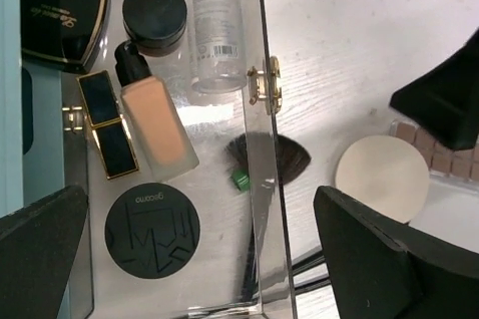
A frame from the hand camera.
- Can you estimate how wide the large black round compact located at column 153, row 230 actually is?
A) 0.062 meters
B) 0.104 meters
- A
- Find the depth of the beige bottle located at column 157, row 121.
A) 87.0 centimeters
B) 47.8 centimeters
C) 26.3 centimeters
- C
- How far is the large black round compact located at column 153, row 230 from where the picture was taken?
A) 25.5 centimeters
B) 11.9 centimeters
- A
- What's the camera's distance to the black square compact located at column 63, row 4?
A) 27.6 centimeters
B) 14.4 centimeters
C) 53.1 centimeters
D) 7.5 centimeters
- A
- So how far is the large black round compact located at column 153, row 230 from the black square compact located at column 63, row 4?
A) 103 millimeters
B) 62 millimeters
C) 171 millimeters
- C
